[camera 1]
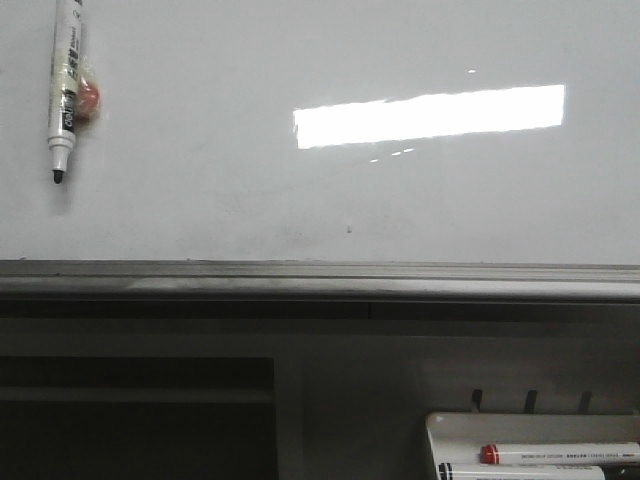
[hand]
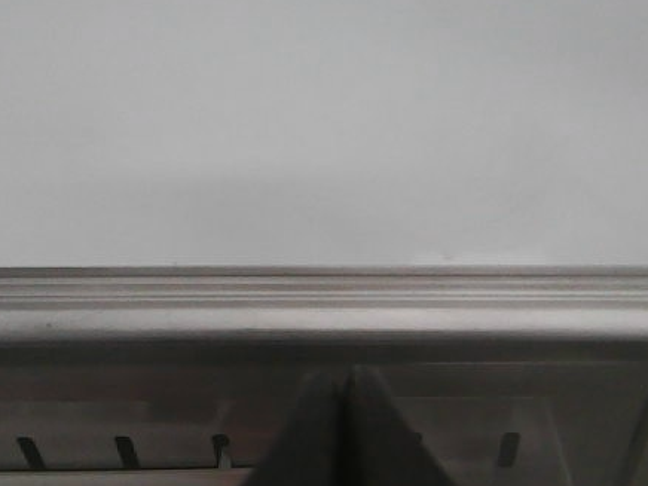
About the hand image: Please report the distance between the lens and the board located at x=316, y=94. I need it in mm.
~204 mm
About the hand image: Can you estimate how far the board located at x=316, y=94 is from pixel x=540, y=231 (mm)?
~73 mm
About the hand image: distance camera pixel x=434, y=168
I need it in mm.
~203 mm
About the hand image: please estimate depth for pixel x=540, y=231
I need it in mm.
~202 mm
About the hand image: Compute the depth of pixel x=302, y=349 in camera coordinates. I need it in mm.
~208 mm
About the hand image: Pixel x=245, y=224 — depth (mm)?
~204 mm
